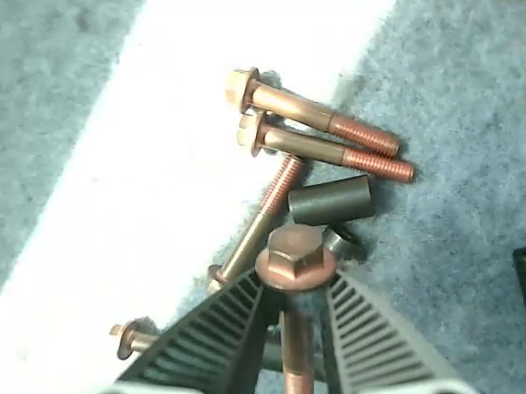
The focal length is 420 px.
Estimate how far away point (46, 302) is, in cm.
23.0
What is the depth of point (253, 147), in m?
0.174
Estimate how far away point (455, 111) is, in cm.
17.0
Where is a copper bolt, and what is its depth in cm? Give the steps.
Position in the image: (290, 173)
Edges: (211, 292), (302, 160)
Size in the image = √((302 - 211)² + (292 - 160)²) = 160 px
True size ≈ 7.2 cm
Distance from the camera = focal length · true size / size in the image = 420 · 7.2 / 160 = 18.9 cm
